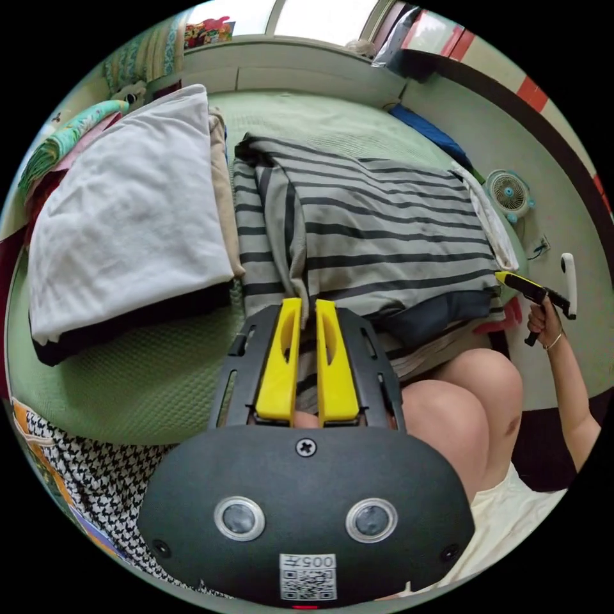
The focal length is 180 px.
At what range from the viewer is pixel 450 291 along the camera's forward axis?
0.20 metres

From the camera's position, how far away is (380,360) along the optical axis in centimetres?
8.2

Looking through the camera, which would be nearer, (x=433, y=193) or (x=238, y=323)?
(x=238, y=323)

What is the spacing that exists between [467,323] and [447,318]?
87 millimetres

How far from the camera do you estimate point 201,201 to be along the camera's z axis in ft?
0.36

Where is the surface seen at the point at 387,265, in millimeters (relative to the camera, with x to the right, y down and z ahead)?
(83, -48, 181)

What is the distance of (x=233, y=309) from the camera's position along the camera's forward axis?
0.499 feet

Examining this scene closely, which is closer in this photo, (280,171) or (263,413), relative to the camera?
(263,413)

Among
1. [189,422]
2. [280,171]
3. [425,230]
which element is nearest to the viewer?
[189,422]

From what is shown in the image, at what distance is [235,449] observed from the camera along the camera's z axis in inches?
1.73

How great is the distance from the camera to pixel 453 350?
0.713 ft

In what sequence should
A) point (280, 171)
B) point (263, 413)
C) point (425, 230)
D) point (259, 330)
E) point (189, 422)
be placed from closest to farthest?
point (263, 413) → point (259, 330) → point (189, 422) → point (280, 171) → point (425, 230)

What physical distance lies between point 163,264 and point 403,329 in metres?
0.22

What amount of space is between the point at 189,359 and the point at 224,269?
3.35 inches

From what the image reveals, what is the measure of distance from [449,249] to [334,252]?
19.7 centimetres

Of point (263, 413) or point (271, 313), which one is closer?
point (263, 413)

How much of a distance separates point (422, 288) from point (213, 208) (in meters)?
0.23

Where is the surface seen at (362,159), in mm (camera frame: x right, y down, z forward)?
(97, -282, 256)

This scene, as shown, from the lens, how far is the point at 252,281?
0.517 ft

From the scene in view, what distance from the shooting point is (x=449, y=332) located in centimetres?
20.8

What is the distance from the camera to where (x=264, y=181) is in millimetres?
169

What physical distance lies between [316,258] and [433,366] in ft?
0.69

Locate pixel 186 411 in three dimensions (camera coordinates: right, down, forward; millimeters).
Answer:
(-113, 92, 123)
